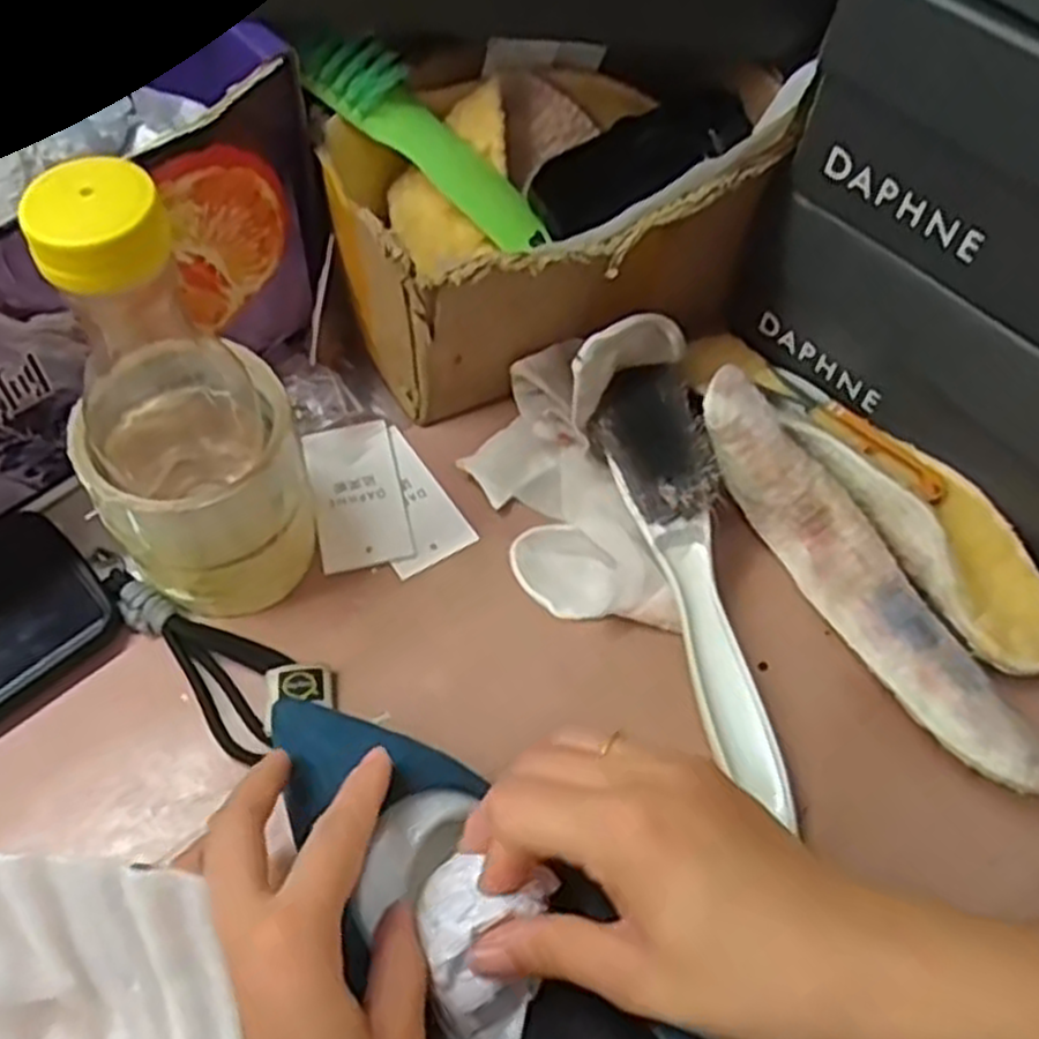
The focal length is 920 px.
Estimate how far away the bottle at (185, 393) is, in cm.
34.4
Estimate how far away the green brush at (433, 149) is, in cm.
41.9
